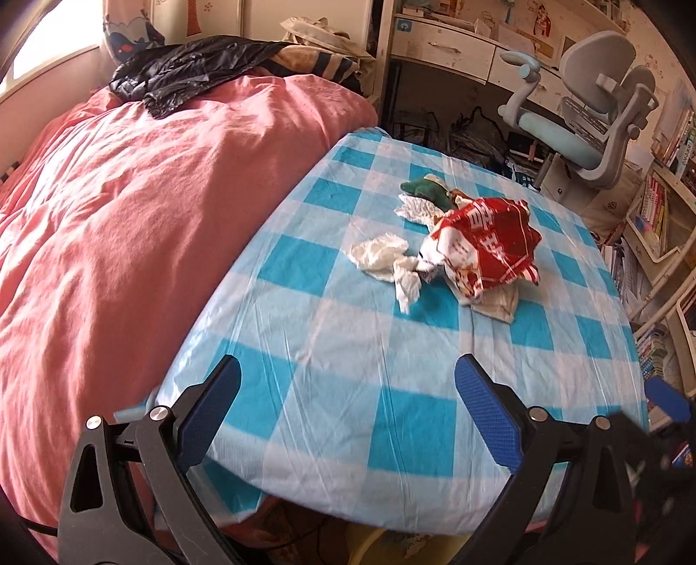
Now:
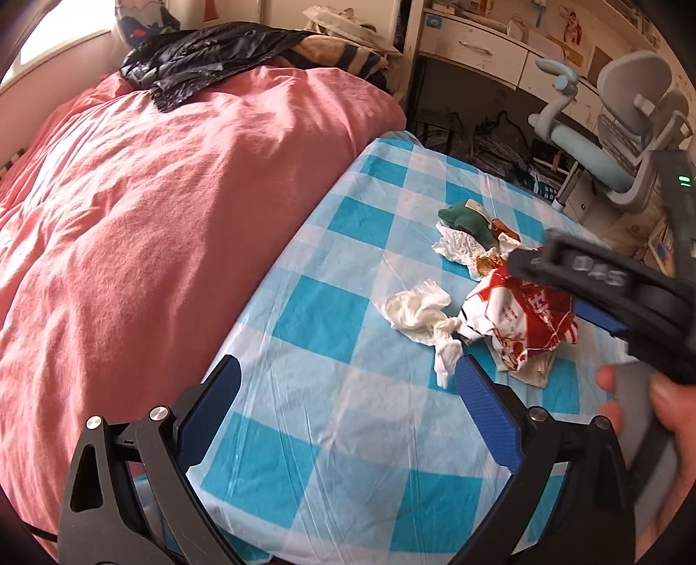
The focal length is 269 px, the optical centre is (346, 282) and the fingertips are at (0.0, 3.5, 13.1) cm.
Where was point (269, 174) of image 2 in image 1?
[253, 161]
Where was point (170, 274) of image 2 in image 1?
[173, 234]
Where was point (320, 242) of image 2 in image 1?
[297, 211]
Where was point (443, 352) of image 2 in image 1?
[401, 280]
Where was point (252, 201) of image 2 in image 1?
[240, 182]
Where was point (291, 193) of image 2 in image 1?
[272, 176]
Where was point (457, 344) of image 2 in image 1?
[414, 275]
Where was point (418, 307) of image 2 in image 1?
[378, 250]
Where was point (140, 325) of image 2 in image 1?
[147, 271]
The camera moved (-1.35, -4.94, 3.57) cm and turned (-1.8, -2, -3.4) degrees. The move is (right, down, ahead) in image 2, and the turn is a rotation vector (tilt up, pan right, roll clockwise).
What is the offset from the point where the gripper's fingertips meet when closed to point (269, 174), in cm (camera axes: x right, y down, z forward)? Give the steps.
Same point in image 1: (253, 161)
Lens distortion: too large to triangulate
Depth ≈ 24.0 cm
Right of the camera ≈ -7.6 cm
Down from the camera ≈ -10.6 cm
From the fingertips = (right, down, depth) − fingertips = (-7.6, -10.6, 24.0) − (0.0, 3.5, 13.1) = (-7.6, -14.1, 10.9) cm
Would the fingertips close on that exact spot? no
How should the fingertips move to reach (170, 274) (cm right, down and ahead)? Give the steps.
Same point in image 1: (173, 234)
Lens distortion: too large to triangulate
Depth ≈ 15.7 cm
Right of the camera ≈ -12.2 cm
Down from the camera ≈ -0.5 cm
From the fingertips = (right, down, depth) − fingertips = (-12.2, -0.5, 15.7) − (0.0, 3.5, 13.1) = (-12.2, -4.0, 2.6) cm
Would the fingertips close on that exact spot? no
